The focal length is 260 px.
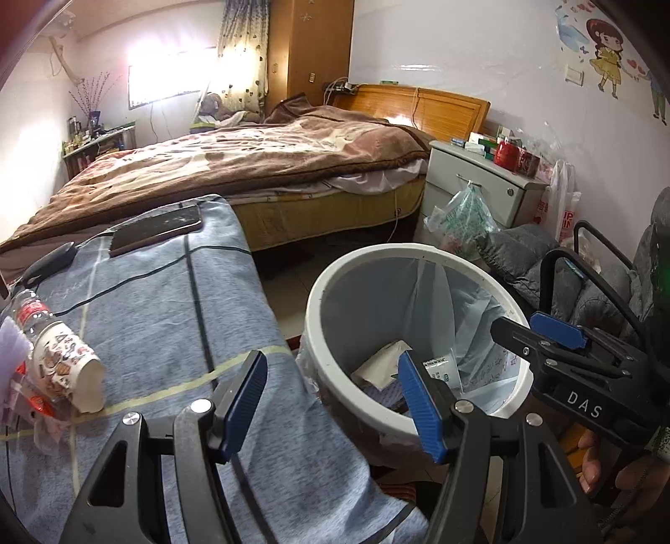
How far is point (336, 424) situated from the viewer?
6.69 inches

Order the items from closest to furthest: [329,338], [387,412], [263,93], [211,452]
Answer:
[211,452], [387,412], [329,338], [263,93]

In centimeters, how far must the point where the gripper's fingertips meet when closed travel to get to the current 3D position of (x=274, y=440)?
7.1

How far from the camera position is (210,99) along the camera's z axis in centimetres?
178.2

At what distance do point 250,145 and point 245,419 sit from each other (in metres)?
1.304

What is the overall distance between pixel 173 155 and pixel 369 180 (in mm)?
984

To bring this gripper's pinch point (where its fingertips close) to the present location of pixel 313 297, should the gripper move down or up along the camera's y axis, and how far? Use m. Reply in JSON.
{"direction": "up", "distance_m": 0.027}

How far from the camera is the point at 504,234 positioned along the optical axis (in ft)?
1.593

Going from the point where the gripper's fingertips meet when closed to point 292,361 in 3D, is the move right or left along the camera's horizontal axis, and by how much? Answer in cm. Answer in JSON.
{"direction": "left", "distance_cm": 3.0}

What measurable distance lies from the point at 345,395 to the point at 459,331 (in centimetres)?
23.2

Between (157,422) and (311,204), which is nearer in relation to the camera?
(157,422)

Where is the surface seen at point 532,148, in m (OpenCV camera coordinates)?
(0.776, -0.545, 0.656)

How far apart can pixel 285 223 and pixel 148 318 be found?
2.007 ft

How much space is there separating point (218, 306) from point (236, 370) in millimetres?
70

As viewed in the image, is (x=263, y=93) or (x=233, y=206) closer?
(x=233, y=206)

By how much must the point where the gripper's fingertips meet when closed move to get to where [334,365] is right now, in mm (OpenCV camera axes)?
(2, 22, 57)

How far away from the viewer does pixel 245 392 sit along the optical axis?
8.7cm

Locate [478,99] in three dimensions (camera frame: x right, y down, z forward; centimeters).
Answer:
(69.1, -89.0, 81.7)

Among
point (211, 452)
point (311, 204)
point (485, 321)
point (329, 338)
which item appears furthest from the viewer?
point (311, 204)

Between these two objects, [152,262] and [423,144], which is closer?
[152,262]

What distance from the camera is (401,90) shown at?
119.2 cm

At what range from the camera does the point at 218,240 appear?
29.8 cm

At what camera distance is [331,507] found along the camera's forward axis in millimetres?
112

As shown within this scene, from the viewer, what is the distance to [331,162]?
78.0cm

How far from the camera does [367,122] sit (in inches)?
44.82

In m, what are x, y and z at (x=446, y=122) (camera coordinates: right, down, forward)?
(0.584, -0.846, 1.018)

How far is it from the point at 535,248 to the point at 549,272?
22.7cm
